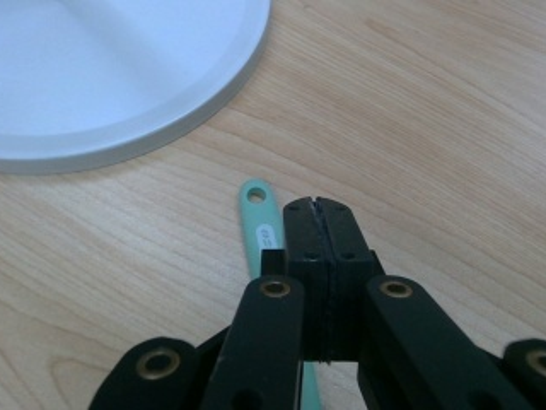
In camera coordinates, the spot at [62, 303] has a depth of 5.6 inches.
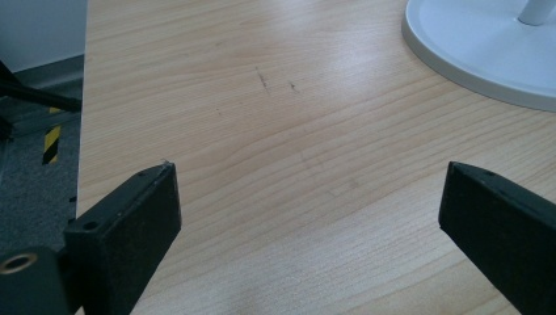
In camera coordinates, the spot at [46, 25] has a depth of 45.2 inches.
